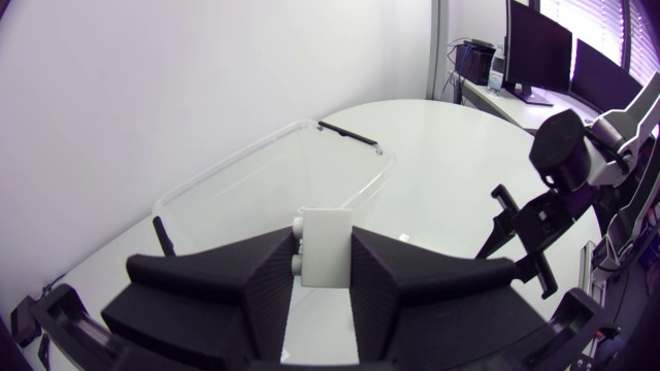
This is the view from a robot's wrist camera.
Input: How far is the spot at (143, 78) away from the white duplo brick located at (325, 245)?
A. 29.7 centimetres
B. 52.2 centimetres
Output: B
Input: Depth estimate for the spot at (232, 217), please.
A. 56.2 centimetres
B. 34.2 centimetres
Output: B
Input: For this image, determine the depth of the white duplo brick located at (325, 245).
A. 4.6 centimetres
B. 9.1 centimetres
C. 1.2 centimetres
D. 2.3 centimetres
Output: B
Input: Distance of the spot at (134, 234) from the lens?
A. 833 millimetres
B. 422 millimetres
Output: B
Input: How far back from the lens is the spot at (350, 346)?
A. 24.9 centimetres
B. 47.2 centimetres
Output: A
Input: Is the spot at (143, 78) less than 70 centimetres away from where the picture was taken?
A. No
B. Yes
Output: B
